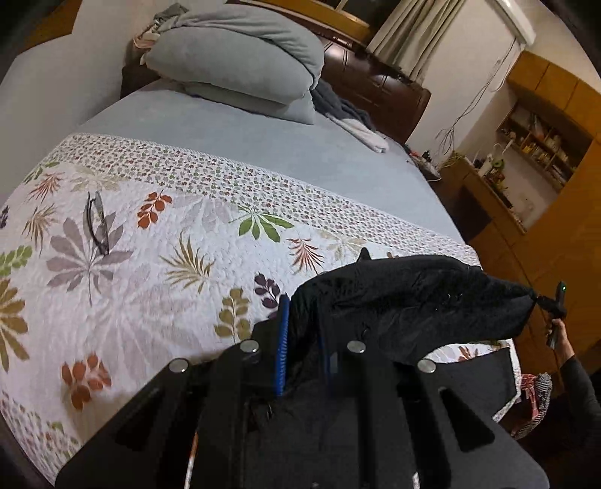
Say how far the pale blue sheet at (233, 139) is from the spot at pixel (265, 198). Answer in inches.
10.7 inches
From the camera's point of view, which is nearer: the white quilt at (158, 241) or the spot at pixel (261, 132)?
The white quilt at (158, 241)
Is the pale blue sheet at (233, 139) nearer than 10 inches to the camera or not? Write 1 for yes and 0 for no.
0
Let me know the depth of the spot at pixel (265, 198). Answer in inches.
20.6 inches
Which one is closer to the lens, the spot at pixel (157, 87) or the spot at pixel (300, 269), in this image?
The spot at pixel (300, 269)
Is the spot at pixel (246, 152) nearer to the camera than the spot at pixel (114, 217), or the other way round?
The spot at pixel (114, 217)
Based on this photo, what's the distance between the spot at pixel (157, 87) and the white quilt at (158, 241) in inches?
34.7 inches
